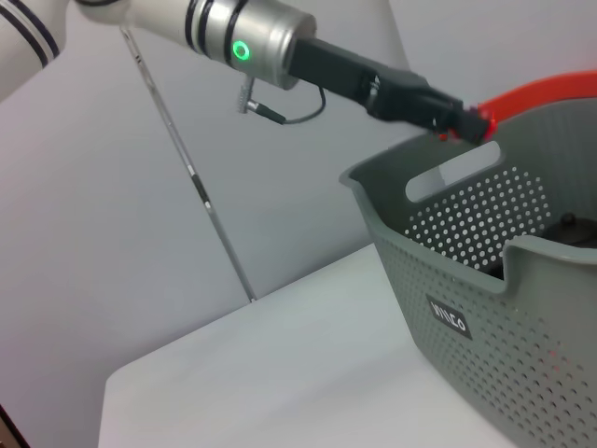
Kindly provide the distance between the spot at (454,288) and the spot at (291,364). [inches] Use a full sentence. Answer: The distance separating the spot at (454,288) and the spot at (291,364) is roughly 12.0 inches.
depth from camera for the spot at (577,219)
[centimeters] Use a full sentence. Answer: The spot at (577,219) lies at roughly 58.3 centimeters from the camera.
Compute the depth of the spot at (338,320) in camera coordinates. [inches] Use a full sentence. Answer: The camera sees the spot at (338,320) at a depth of 27.0 inches.
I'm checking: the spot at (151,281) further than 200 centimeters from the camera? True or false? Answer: false
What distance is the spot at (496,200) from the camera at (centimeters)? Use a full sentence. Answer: From where the picture was taken, the spot at (496,200) is about 59.5 centimeters away.
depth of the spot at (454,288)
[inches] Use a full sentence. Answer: In this image, the depth of the spot at (454,288) is roughly 14.9 inches.
